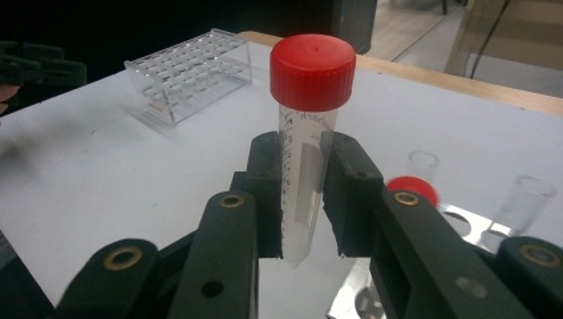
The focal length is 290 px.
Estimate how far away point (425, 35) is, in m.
2.494
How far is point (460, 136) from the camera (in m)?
0.347
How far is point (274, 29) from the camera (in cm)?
140.4
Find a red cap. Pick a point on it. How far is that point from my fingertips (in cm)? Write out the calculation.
Where the fingertips would meet: pixel (304, 176), depth ≈ 11.2 cm
Red cap: pixel (311, 57), depth ≈ 6.3 cm
Ahead = object depth - fingertip depth = 6.3 - 11.2 = -4.9 cm
Right of the fingertips ≈ -0.2 cm
Down from the fingertips ≈ -2.9 cm
Distance = √(ahead² + right² + down²) = √((-4.9)² + (-0.2)² + (-2.9)²) = 5.7 cm
